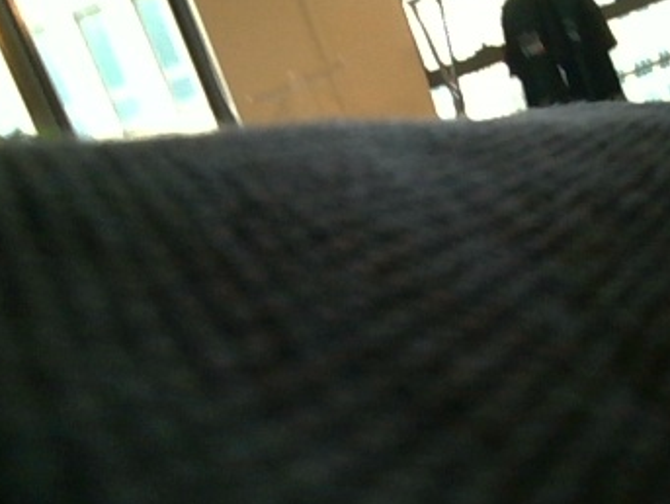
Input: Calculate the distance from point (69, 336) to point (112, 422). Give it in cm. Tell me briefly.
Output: 1.3 centimeters
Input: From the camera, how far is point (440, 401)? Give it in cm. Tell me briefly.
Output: Around 8.1 centimeters.
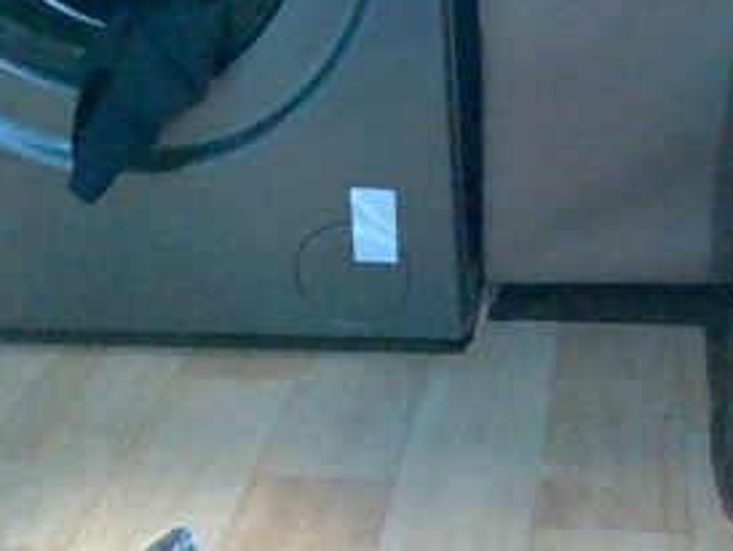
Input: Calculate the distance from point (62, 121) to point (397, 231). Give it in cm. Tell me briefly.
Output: 32.5 centimeters
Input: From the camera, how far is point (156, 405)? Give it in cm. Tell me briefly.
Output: Around 106.8 centimeters.
